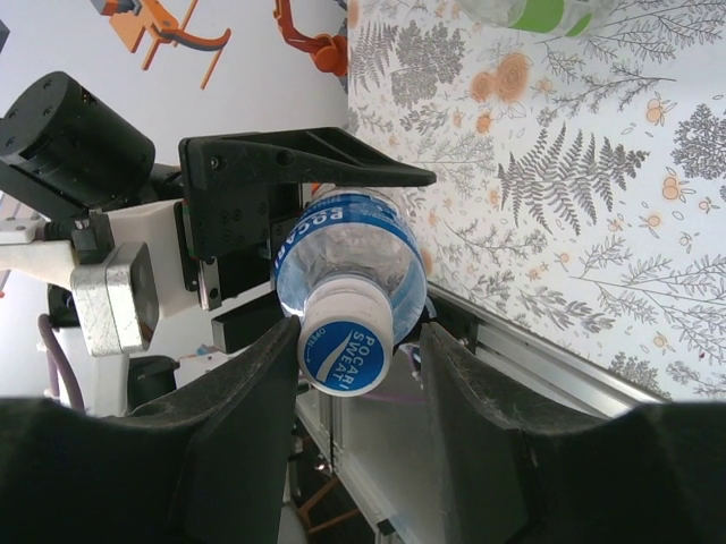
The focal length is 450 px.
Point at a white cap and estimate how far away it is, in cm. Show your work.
Position in the image: (346, 337)
Opposite edges: (345, 277), (345, 396)
Size in pixels = 396 − 277 = 119 px
Actual size ≈ 3.8 cm
Distance from the camera = focal length × actual size / size in pixels = 450 × 3.8 / 119 = 14.4 cm
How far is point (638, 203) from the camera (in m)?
0.354
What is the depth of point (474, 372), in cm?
9.6
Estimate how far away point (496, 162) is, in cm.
48.1
